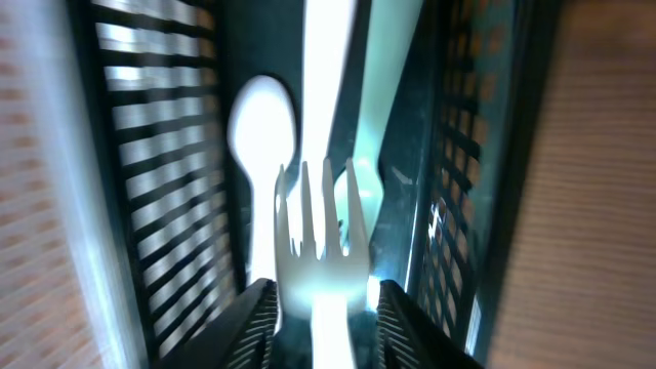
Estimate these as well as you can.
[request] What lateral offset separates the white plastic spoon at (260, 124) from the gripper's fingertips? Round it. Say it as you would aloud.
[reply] left three centimetres
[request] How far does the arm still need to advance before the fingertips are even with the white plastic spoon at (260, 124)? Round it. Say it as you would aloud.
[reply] nine centimetres
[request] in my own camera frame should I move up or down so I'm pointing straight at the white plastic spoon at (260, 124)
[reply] up
